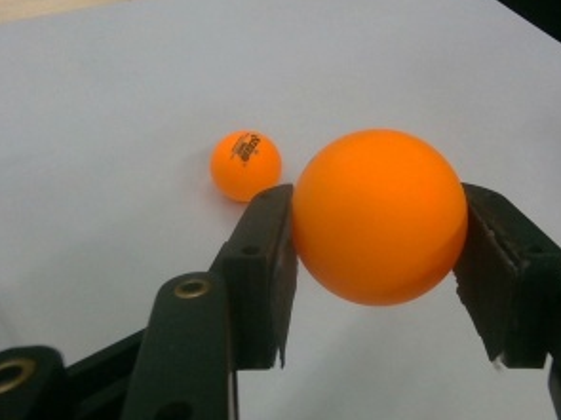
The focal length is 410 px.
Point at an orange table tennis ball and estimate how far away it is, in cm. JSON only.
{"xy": [381, 221], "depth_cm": 7.1}
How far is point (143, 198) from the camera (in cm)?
23.0
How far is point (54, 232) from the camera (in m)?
0.20
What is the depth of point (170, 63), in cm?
29.8
